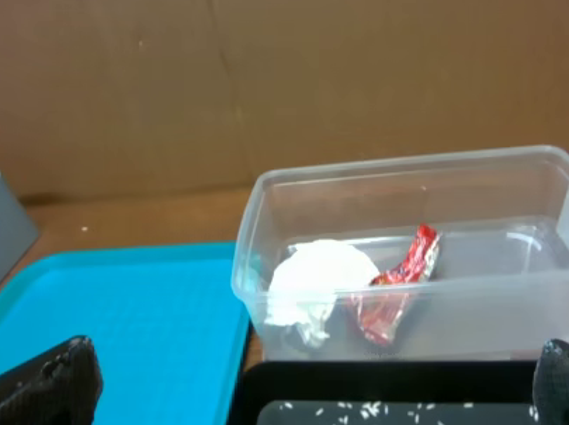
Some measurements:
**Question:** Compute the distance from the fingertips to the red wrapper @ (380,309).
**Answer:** Approximately 10.0 inches.

